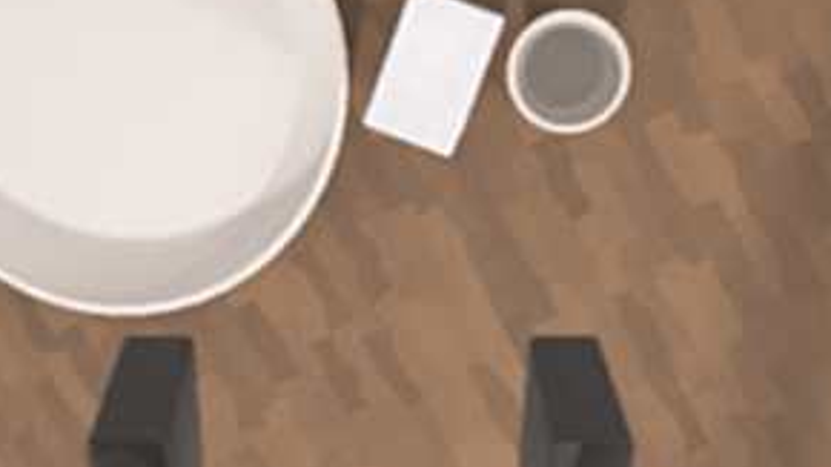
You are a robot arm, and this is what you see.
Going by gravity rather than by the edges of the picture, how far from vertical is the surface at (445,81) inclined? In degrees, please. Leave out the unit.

90

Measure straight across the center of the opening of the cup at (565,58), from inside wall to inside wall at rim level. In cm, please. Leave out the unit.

4.5

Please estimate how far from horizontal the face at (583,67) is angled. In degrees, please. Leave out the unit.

1

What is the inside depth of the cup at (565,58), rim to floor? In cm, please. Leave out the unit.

4.9

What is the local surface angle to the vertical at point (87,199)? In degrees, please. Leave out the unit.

90

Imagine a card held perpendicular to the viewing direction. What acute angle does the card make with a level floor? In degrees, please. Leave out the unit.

11

